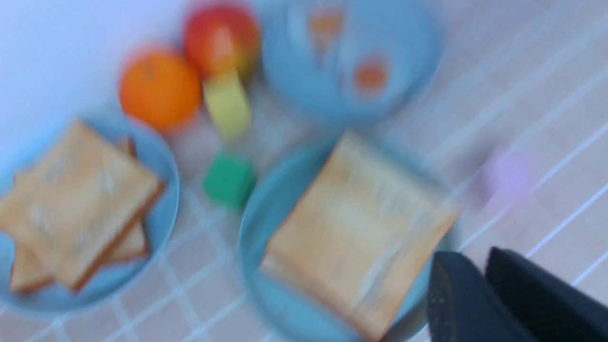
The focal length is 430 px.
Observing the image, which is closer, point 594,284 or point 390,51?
point 594,284

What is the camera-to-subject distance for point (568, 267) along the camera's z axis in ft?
1.154

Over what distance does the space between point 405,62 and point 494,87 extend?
0.294 ft

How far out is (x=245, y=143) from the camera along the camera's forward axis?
1.357 ft

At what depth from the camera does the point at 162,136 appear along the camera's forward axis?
1.384 feet

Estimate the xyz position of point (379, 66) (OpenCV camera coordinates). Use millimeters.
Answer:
(72, -109, 428)

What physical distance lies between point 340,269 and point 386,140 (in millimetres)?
151

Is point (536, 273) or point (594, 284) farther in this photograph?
point (594, 284)

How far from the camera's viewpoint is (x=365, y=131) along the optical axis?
41.4cm

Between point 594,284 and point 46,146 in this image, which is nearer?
point 594,284

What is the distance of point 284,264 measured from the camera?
12.48 inches

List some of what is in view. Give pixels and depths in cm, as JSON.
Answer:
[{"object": "green cube", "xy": [229, 179], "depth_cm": 35.7}, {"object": "blue-grey plate", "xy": [163, 157], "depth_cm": 39.7}]

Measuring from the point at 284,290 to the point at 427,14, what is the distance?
1.017ft

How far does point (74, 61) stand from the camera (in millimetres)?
389

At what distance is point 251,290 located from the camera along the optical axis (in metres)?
0.339

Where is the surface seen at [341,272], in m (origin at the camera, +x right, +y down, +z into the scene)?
(0.025, 0.070, 0.310)

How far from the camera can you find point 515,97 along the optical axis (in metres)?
0.416

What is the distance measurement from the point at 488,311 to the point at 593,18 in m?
0.476
